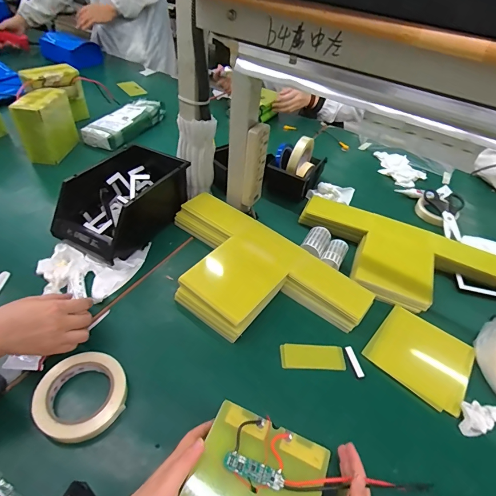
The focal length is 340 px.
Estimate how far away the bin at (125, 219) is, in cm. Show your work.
Edge pixels: (57, 200), (186, 200)
Actual size ≈ 26.9 cm
Apparent size = 186 − 57 = 129 px
Depth = focal length × actual size / apparent size = 340 × 26.9 / 129 = 70.9 cm
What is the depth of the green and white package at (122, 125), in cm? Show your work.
Edge pixels: (85, 143), (162, 103)
Actual size ≈ 27.0 cm
Apparent size = √((162 − 85)² + (143 − 103)²) = 87 px
Depth = focal length × actual size / apparent size = 340 × 27.0 / 87 = 105.5 cm
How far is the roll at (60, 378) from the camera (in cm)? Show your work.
Edge pixels: (32, 397), (126, 397)
Actual size ≈ 13.1 cm
Apparent size = 126 − 32 = 94 px
Depth = focal length × actual size / apparent size = 340 × 13.1 / 94 = 47.4 cm
